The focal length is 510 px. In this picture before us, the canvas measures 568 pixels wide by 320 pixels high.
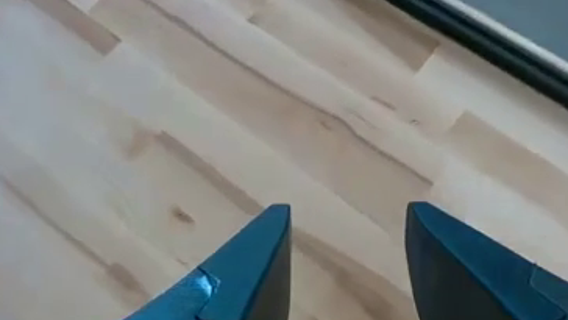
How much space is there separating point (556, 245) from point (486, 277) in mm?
380

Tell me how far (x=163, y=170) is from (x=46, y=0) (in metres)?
0.230

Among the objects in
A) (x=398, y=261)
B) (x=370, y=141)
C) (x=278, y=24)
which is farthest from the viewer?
(x=278, y=24)

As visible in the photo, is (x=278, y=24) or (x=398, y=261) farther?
(x=278, y=24)

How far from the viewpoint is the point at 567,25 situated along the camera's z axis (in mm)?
1395

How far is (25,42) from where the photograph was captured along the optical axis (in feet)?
1.664

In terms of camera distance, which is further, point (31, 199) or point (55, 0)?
point (55, 0)

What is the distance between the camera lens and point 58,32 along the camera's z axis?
1.667 feet

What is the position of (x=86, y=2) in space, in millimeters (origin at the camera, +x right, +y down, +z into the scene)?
(-198, -159, 516)

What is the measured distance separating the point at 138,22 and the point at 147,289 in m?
0.256

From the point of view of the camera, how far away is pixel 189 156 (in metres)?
0.451

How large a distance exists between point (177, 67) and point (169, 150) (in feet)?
0.272

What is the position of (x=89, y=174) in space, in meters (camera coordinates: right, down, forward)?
(-0.169, 0.012, 0.455)

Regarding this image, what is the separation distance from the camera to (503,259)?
0.077 m

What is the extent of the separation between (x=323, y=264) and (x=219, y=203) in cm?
10.2

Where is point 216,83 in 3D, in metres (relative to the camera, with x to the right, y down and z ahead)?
(-0.062, -0.071, 0.472)

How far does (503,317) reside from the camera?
66 millimetres

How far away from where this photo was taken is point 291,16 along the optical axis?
488 mm

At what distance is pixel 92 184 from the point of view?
0.451m

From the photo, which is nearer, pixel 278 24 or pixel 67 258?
pixel 67 258

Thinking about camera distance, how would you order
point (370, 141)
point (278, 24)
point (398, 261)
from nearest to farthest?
point (398, 261), point (370, 141), point (278, 24)

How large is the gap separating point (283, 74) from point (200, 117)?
0.085m

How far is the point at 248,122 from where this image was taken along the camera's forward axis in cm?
45.6
